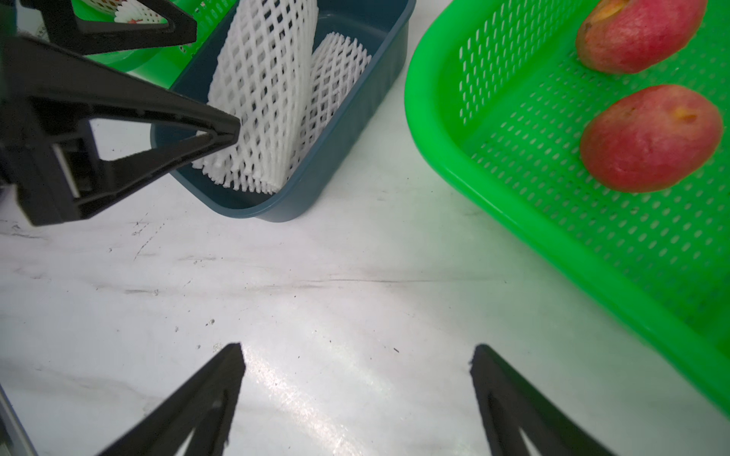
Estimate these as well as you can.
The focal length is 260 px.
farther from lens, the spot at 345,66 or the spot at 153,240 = spot at 153,240
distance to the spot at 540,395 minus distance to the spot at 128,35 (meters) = -0.09
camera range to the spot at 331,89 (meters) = 0.21
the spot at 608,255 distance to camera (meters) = 0.18
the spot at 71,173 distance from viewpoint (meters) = 0.09
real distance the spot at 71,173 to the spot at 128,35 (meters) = 0.12
